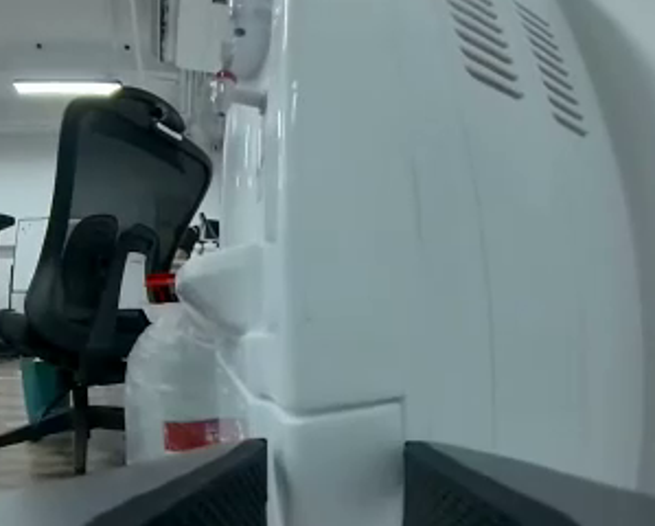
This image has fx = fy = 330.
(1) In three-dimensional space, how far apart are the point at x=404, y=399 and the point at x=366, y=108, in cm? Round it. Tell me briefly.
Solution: The actual distance between the point at x=404, y=399 and the point at x=366, y=108 is close to 11cm.
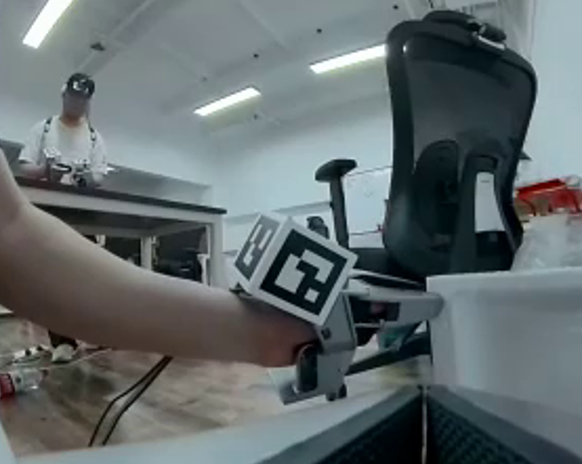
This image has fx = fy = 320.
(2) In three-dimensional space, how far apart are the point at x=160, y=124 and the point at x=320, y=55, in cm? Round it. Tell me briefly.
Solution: The actual distance between the point at x=160, y=124 and the point at x=320, y=55 is close to 328cm.
